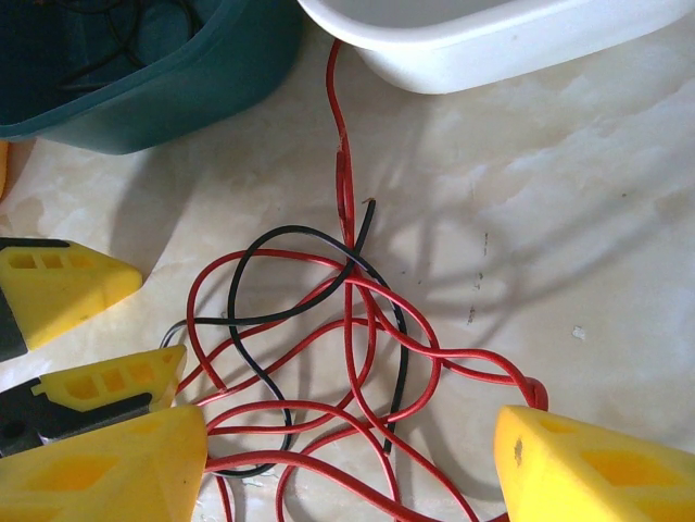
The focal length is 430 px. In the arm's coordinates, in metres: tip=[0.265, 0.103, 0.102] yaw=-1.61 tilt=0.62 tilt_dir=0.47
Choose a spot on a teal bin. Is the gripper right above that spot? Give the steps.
Teal bin: at (199, 81)
Spot straight below the gripper: (421, 366)
Offset right in the picture ≈ -0.075 m
Offset up in the picture ≈ 0.113 m
Picture right, in the arm's axes = (cos(yaw), sin(yaw)) = (cos(-1.61), sin(-1.61)) = (-0.039, -0.999)
Picture up, in the arm's axes = (-sin(yaw), cos(yaw)) = (0.999, -0.039)
Move = offset right × picture right + offset up × picture up = -0.075 × (-0.039, -0.999) + 0.113 × (0.999, -0.039) = (0.116, 0.071) m
New position = tip + move = (0.265, 0.103) + (0.116, 0.071) = (0.381, 0.174) m
Distance to move = √(0.116² + 0.071²) = 0.136 m
Lined up (within 0.02 m)? 0.136 ≥ 0.02, so no
